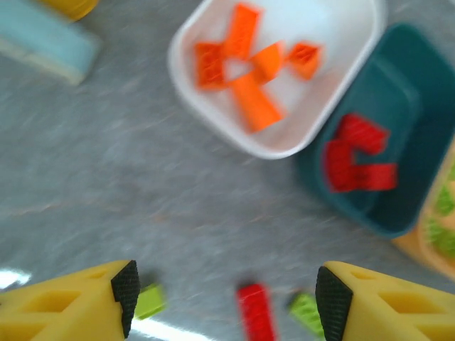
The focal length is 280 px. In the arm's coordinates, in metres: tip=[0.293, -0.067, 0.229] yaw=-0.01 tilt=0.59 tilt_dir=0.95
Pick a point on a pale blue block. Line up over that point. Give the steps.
Pale blue block: pixel (43, 42)
Spot straight below the gripper: (156, 209)
Error right in the picture ≈ -0.095 m
Error up in the picture ≈ 0.144 m
Picture right, in the arm's axes = (cos(yaw), sin(yaw)) = (cos(-0.01), sin(-0.01)) = (1.000, -0.010)
Picture up, in the arm's axes = (-sin(yaw), cos(yaw)) = (0.010, 1.000)
Move = error right · picture right + error up · picture up = -0.095 · (1.000, -0.010) + 0.144 · (0.010, 1.000) = (-0.094, 0.145) m
Goal = tip + move = (0.293, -0.067) + (-0.094, 0.145) = (0.199, 0.078) m
Length of the move = √((-0.094)² + 0.145²) = 0.173 m
Already lined up (within 0.02 m)? 0.173 ≥ 0.02, so no
